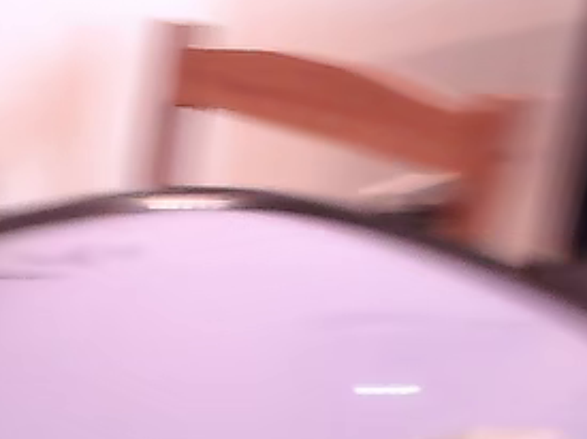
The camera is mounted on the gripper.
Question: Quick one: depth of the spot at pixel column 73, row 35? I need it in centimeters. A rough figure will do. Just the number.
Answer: 85

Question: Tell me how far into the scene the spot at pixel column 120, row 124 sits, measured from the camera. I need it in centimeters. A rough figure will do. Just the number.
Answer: 93

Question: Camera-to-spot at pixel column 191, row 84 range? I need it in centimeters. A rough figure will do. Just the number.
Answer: 86

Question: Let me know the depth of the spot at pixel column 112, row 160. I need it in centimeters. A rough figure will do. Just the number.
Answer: 94

